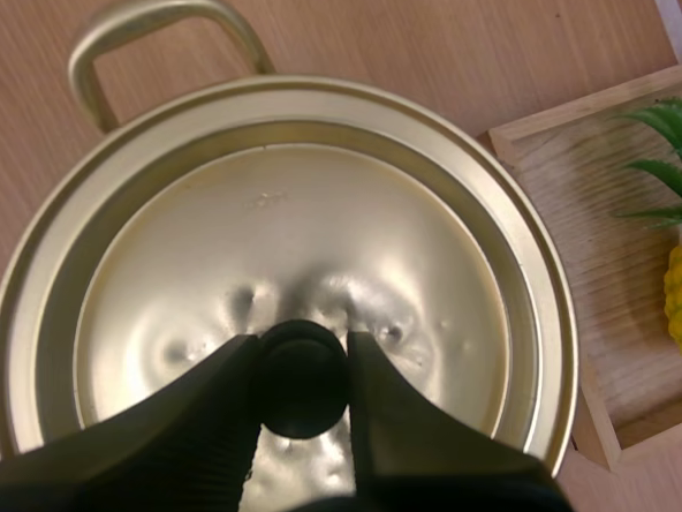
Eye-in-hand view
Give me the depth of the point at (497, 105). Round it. 0.22 meters
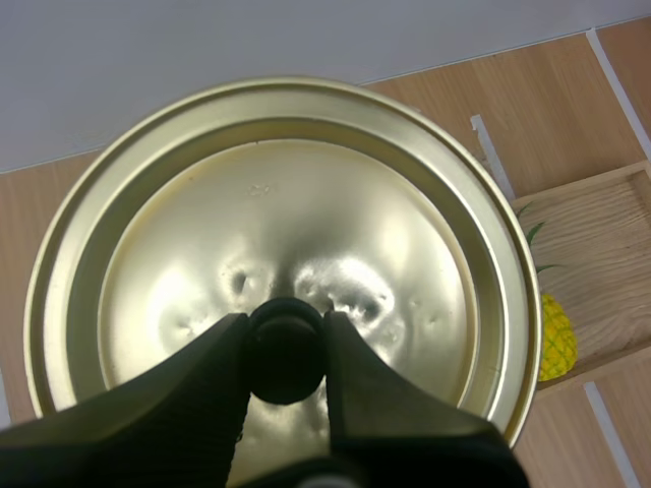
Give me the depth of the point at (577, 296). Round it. 0.35 meters
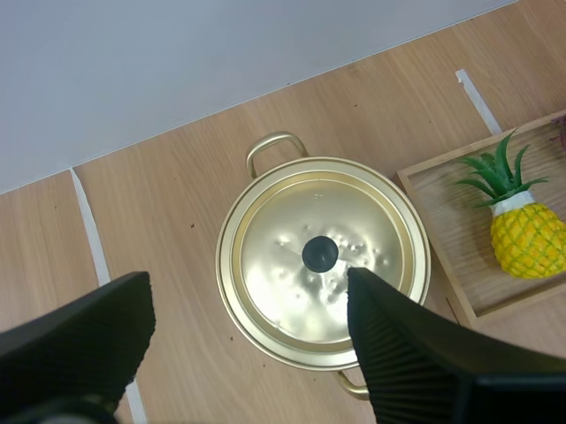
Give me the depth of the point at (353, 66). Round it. 0.40 meters
